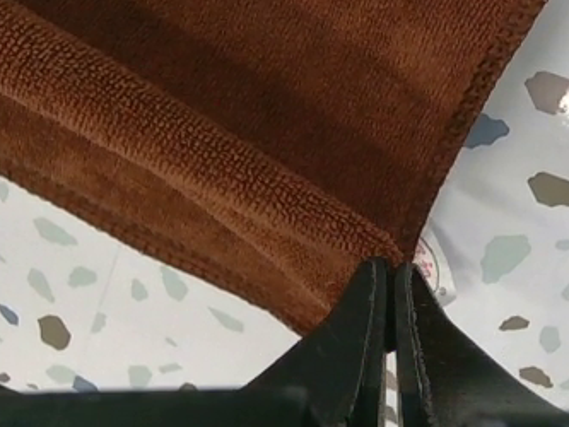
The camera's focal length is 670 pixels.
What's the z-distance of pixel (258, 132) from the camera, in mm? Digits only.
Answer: 187
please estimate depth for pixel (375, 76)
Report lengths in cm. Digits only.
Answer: 17.9
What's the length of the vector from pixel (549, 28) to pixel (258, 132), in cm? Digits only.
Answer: 8.3
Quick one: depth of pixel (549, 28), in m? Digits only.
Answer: 0.169
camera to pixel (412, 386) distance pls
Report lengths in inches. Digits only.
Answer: 3.1
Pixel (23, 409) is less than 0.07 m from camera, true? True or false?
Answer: true
